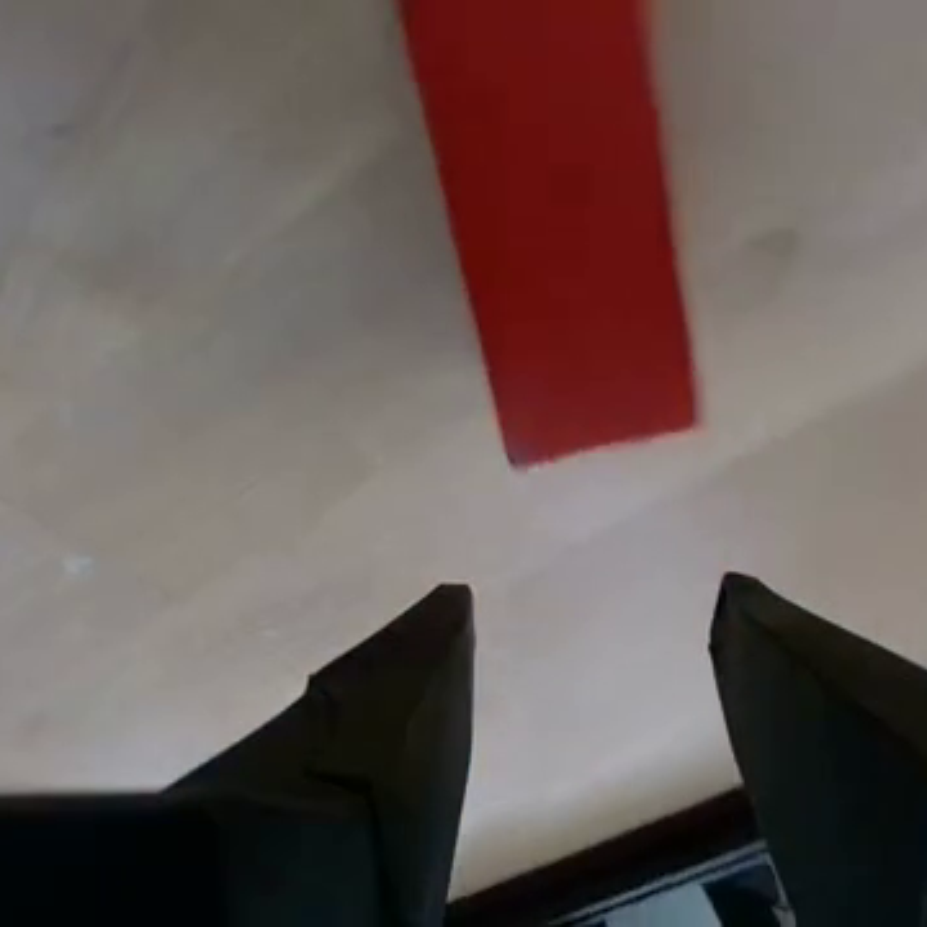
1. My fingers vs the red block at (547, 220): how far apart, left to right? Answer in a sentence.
To be in line with the red block at (547, 220), the fingertips should slide 0.7 centimeters to the left.
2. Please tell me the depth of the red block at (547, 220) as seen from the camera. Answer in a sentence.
In this image, the depth of the red block at (547, 220) is roughly 10.6 centimeters.
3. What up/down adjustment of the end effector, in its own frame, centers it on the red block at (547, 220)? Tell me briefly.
Go 4.8 centimeters up.
